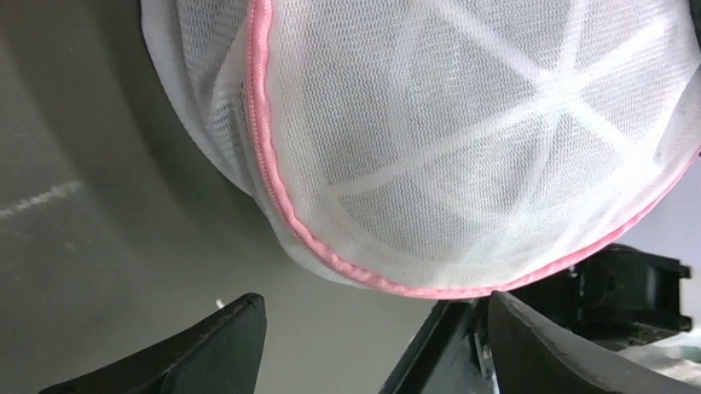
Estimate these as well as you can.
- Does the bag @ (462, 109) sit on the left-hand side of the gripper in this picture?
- no
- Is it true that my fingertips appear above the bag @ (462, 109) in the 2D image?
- no
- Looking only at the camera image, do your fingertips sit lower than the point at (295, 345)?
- no
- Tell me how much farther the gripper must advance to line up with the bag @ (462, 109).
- 2.7 cm
